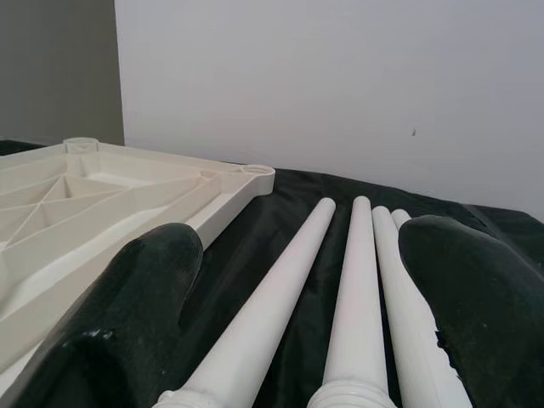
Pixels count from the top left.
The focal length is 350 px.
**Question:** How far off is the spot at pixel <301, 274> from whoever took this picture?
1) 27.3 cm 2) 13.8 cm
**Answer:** 1)

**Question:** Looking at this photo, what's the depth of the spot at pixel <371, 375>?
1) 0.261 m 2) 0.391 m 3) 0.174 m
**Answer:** 3)

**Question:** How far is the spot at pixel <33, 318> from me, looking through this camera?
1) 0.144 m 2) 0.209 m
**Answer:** 2)

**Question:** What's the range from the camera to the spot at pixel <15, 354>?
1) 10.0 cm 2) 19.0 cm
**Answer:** 2)

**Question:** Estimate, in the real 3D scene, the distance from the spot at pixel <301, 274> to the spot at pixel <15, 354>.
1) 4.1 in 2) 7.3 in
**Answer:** 2)

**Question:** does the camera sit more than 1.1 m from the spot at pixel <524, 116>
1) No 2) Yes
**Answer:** 1)

